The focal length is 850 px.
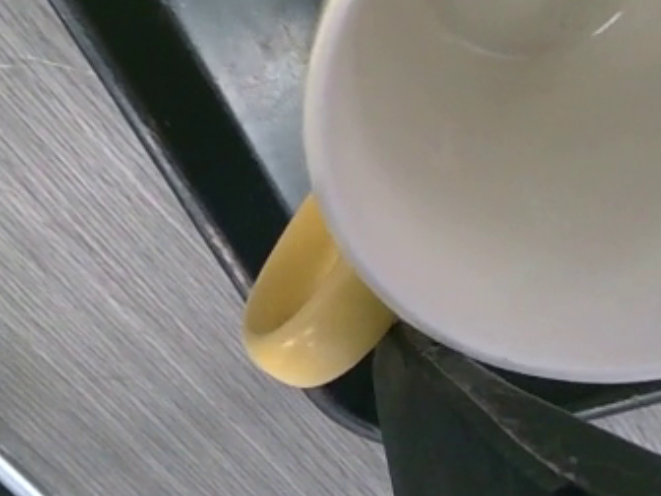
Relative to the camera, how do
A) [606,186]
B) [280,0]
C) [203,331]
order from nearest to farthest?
[606,186] < [280,0] < [203,331]

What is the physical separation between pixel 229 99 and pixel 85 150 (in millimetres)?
45

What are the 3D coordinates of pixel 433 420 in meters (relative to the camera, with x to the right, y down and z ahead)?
(0.013, 0.023, 0.118)

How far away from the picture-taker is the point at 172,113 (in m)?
0.206

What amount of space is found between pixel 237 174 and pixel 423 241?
0.289 ft

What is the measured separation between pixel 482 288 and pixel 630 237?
0.101 feet

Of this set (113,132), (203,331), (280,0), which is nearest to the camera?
(280,0)

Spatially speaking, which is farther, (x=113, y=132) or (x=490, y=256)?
(x=113, y=132)

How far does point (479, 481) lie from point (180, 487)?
0.732 feet

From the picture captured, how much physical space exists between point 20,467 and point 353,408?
13.9cm

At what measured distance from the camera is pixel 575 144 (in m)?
0.178

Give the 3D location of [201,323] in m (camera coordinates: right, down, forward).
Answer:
(-0.041, 0.023, 0.263)

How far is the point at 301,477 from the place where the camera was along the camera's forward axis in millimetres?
296

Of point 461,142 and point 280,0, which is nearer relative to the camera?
point 461,142

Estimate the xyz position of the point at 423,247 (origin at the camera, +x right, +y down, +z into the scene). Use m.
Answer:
(0.015, 0.000, 0.145)

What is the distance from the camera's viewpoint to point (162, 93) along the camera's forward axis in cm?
20.4

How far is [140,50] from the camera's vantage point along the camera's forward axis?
0.658ft

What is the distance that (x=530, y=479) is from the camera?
0.085m

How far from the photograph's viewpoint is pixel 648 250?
0.157m

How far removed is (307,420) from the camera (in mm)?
281

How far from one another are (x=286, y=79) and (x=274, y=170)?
0.087 ft

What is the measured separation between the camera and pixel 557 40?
195mm

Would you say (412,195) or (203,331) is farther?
(203,331)
